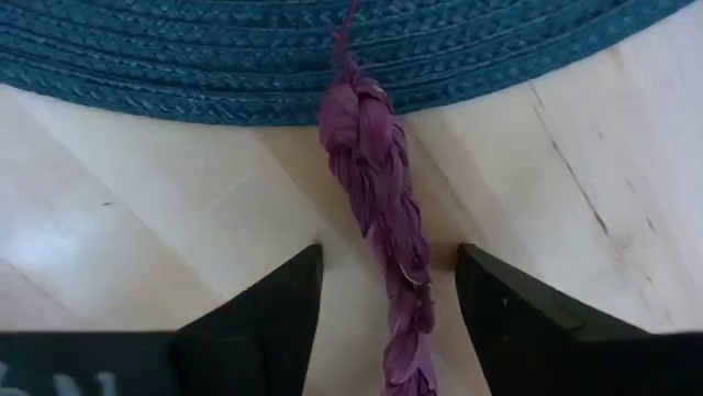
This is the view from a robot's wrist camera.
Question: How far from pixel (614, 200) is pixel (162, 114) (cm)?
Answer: Roughly 12.9 cm.

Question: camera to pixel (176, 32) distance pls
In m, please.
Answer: It's 0.082 m away.

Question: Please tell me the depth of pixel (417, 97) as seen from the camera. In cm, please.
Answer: 9.0 cm or so.

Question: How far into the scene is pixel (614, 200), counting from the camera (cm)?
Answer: About 10.5 cm.

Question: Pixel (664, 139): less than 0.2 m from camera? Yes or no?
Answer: Yes

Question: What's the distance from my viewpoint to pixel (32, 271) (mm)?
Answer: It's roughly 107 mm from the lens.

